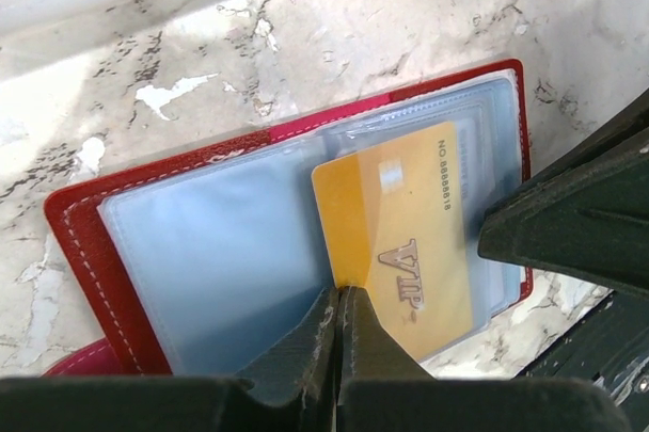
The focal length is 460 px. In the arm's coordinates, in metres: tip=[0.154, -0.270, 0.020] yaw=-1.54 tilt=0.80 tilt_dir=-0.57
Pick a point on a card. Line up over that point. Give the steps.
Card: at (386, 188)
Where the gripper would land: (330, 287)
Gap right in the image: about 0.016 m
Gap up in the image: about 0.035 m
Image right, in the arm's axes = (cos(yaw), sin(yaw)) = (cos(-1.54), sin(-1.54)) = (0.031, -1.000)
Image up, in the arm's axes = (-sin(yaw), cos(yaw)) = (1.000, 0.031)
Move = gap right * image right + gap up * image up = 0.016 * (0.031, -1.000) + 0.035 * (1.000, 0.031) = (0.035, -0.015) m
Target = tip + move = (0.154, -0.270) + (0.035, -0.015) = (0.189, -0.285) m
Distance to move = sqrt(0.035^2 + (-0.015)^2) = 0.038 m
Lined up already (within 0.02 m)? 0.038 >= 0.02, so no
